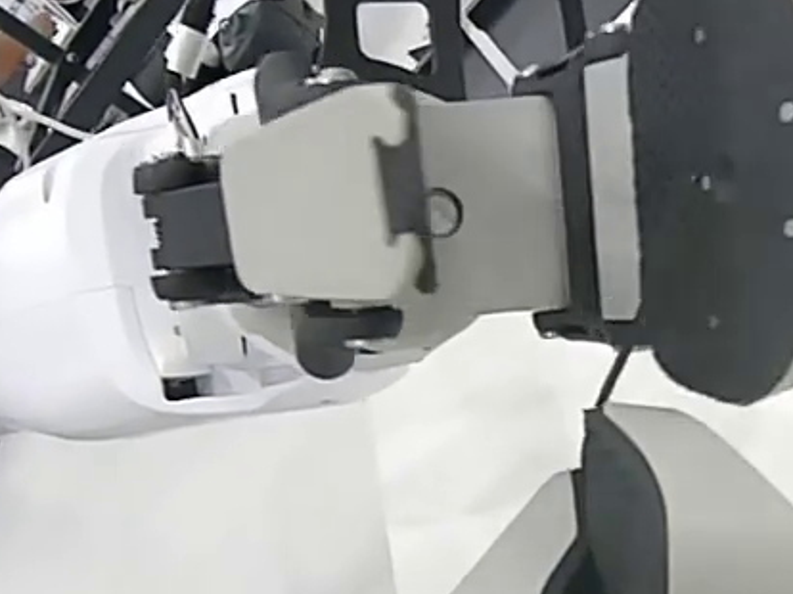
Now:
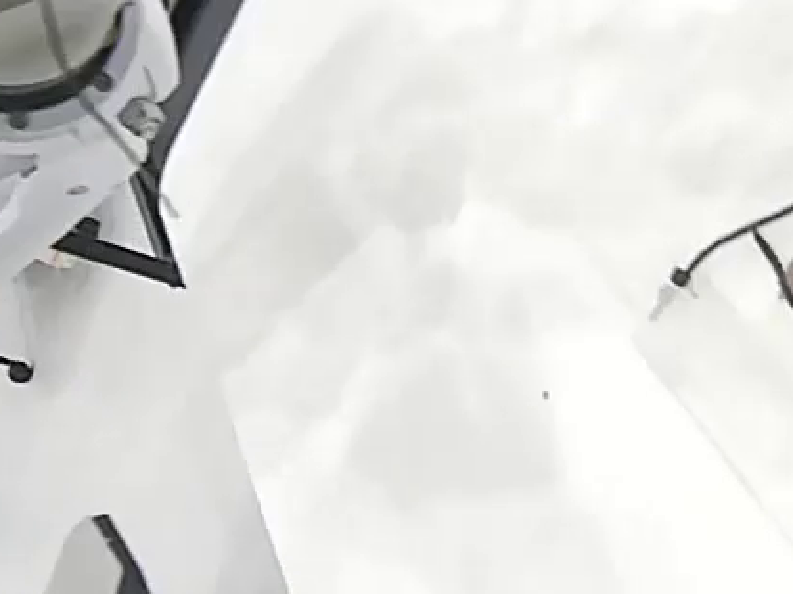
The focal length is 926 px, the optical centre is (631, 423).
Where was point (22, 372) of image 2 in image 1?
hidden
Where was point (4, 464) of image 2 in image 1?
[80, 486]
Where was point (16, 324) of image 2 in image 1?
hidden
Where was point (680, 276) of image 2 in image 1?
out of view
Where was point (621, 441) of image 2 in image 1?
out of view
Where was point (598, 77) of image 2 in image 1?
out of view
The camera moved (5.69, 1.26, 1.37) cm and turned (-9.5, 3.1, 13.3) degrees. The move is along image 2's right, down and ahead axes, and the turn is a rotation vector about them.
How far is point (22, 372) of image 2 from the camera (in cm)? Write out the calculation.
In image 1: hidden, so can't triangulate
Depth ≈ 233.3 cm
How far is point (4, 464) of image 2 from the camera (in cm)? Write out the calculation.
In image 1: (80, 486)
Lens distortion: too large to triangulate
Depth ≈ 230.4 cm
